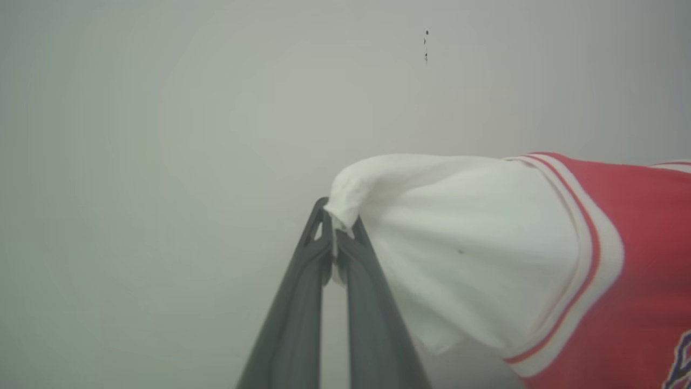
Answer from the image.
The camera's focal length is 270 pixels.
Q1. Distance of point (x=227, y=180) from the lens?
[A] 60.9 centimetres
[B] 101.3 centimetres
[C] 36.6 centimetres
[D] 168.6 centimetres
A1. [C] 36.6 centimetres

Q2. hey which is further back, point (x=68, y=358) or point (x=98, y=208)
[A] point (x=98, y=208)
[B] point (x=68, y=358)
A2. [B] point (x=68, y=358)

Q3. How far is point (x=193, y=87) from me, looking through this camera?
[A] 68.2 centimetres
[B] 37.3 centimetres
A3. [B] 37.3 centimetres

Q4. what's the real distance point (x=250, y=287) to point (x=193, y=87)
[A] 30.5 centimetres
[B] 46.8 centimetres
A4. [A] 30.5 centimetres

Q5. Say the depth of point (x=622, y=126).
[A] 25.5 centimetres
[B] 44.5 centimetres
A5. [B] 44.5 centimetres

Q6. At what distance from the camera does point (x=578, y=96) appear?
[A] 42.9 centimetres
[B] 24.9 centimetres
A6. [A] 42.9 centimetres

